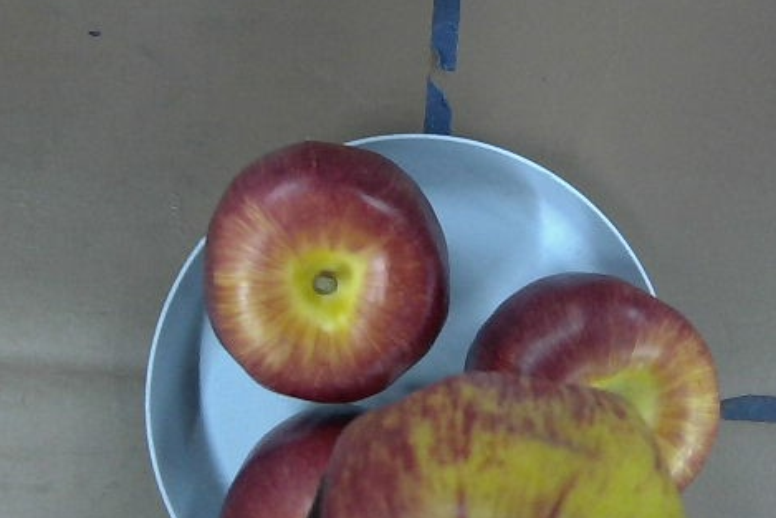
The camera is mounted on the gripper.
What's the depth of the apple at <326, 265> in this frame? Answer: approx. 209 mm
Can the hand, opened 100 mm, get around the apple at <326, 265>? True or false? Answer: true
